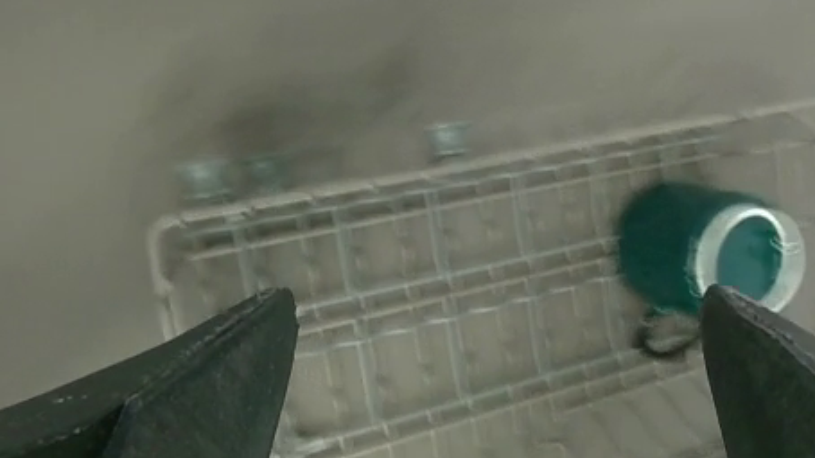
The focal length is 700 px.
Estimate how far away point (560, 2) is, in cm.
47.1
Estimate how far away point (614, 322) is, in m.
0.50
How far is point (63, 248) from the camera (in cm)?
38.3
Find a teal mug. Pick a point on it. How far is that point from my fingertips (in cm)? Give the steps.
Where the fingertips would meet: at (494, 305), depth ≈ 14.9 cm
Teal mug: at (690, 239), depth ≈ 41.7 cm
Ahead = object depth - fingertip depth = 41.7 - 14.9 = 26.8 cm
Right of the fingertips ≈ 11.8 cm
Down from the fingertips ≈ -0.4 cm
Distance = √(ahead² + right² + down²) = √(26.8² + 11.8² + (-0.4)²) = 29.3 cm
